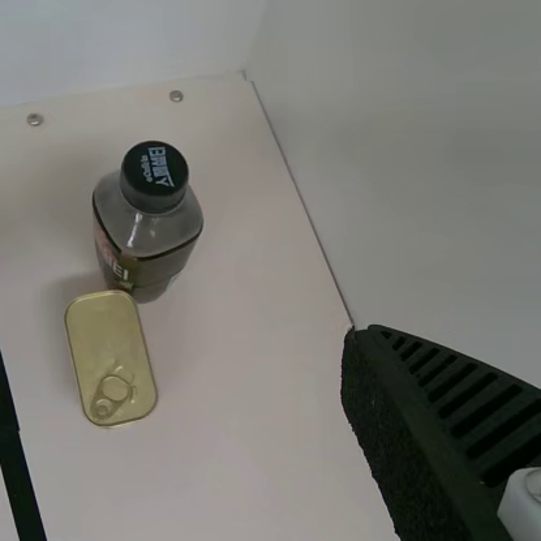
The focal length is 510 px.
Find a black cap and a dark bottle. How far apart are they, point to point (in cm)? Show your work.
Black cap: at (154, 167), depth ≈ 29.6 cm
Dark bottle: at (147, 213), depth ≈ 30.7 cm
Offset in the image plane ≈ 2.5 cm
Depth offset = 30.7 - 29.6 = 1.1 cm
Straight-line distance = √(offset in the image plane² + depth offset²) = √(2.5² + 1.1²) = 2.7 cm
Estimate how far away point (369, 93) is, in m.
0.38
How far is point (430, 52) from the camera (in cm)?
31.5
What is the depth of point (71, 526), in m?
0.38
